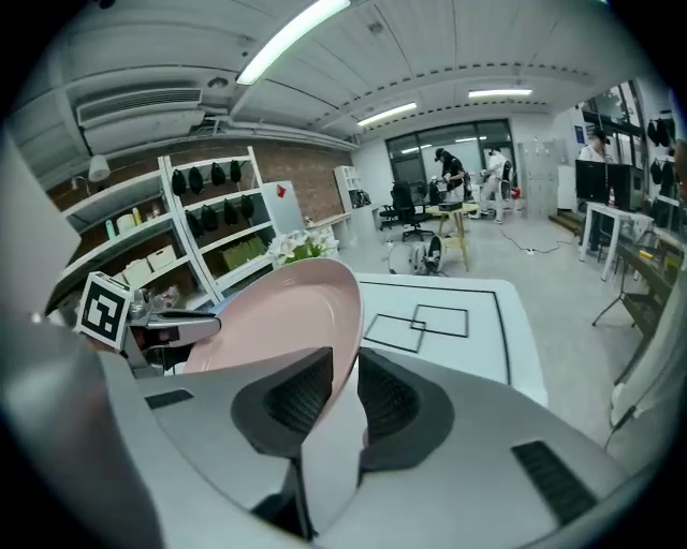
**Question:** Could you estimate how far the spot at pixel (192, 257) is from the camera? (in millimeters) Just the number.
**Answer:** 1194

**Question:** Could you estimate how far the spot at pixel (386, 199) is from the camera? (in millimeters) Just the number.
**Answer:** 4867

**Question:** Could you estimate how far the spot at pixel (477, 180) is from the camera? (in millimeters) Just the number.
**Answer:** 3306

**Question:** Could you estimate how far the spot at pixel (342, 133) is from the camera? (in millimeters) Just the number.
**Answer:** 3826

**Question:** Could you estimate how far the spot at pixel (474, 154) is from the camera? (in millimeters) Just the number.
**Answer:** 3096

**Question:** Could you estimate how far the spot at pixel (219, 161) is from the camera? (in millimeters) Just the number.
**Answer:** 1300

